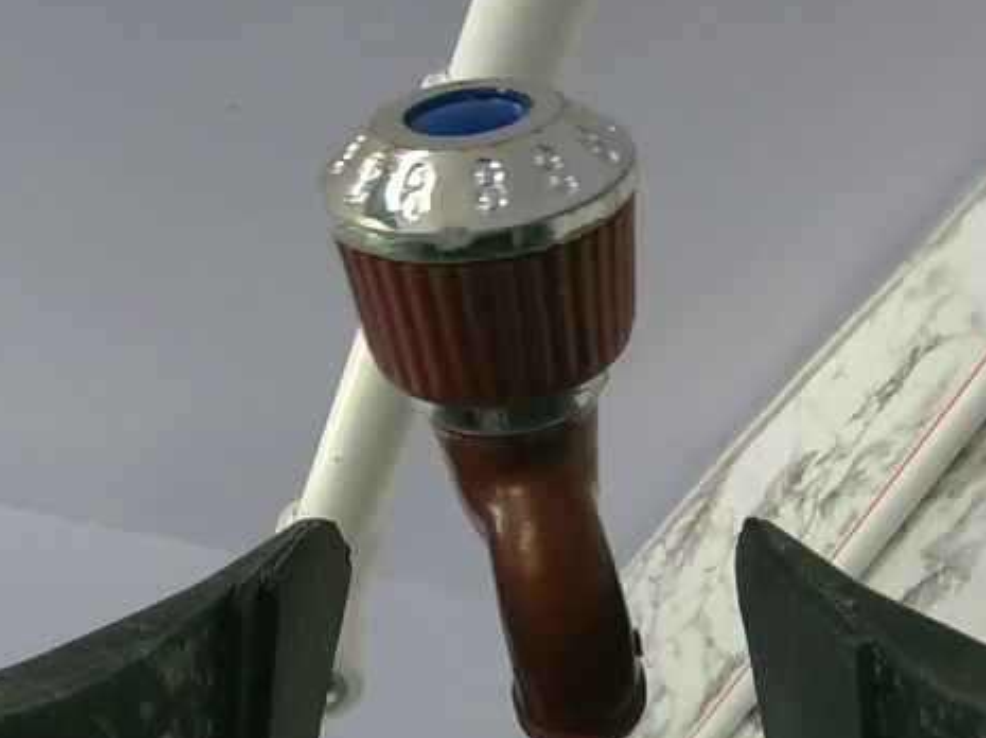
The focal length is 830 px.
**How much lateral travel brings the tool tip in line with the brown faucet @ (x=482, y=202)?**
Left 0.4 centimeters

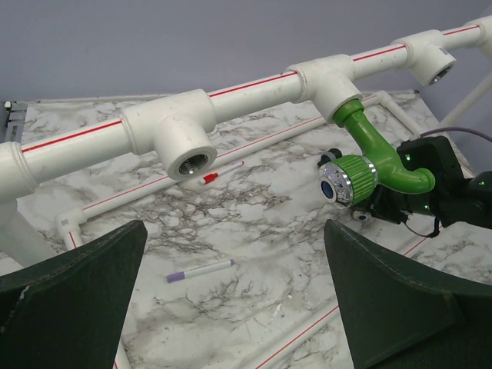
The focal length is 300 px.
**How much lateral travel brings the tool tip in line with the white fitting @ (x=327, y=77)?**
Right 7.5 centimeters

